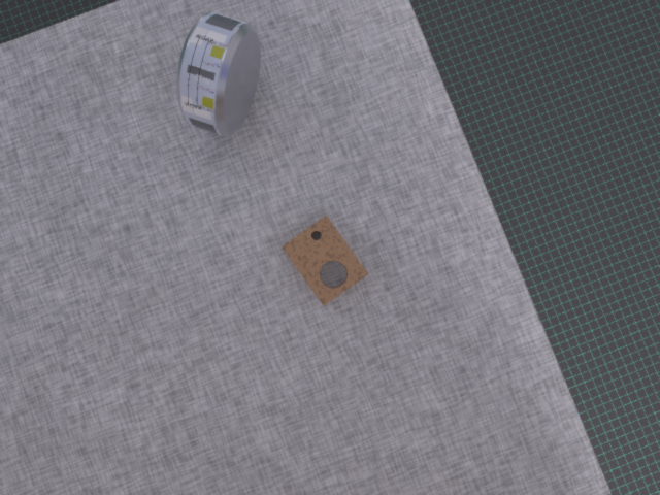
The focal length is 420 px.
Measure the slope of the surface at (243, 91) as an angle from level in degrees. about 90 degrees
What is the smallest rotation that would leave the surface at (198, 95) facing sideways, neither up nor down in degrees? about 48 degrees
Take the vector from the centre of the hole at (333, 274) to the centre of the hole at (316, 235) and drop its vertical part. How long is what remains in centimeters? about 4 centimetres
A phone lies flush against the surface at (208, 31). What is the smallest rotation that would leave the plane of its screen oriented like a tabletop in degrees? about 19 degrees
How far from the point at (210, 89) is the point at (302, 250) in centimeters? about 14 centimetres
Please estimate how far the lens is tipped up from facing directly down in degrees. about 3 degrees
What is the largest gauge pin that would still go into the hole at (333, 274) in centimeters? about 2 centimetres
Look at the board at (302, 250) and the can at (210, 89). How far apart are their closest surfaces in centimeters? about 10 centimetres
